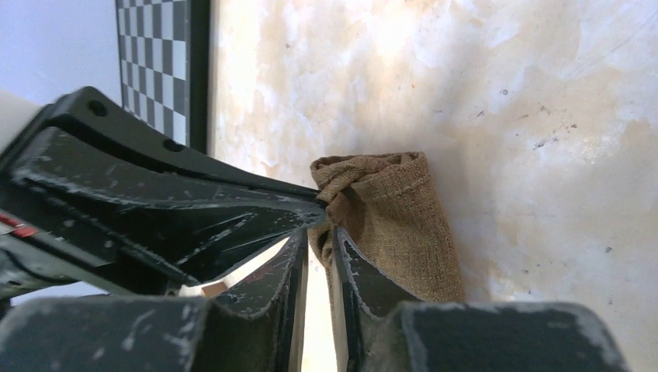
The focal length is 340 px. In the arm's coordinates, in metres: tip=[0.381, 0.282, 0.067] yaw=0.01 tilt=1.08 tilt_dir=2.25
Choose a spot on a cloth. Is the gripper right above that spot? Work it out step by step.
Cloth: pixel (378, 193)
Where the gripper would land: (369, 224)
Error right in the image: about 0.011 m
Error up in the image: about 0.018 m
Image right, in the arm's axes = (cos(yaw), sin(yaw)) = (cos(0.01), sin(0.01)) = (1.000, 0.010)
Image up, in the arm's axes = (-sin(yaw), cos(yaw)) = (-0.010, 1.000)
Move = error right * image right + error up * image up = 0.011 * (1.000, 0.010) + 0.018 * (-0.010, 1.000) = (0.011, 0.018) m
Target = tip + move = (0.381, 0.282) + (0.011, 0.018) = (0.392, 0.300) m
Length of the move = sqrt(0.011^2 + 0.018^2) = 0.021 m
Lined up (within 0.02 m)? 0.021 >= 0.02, so no
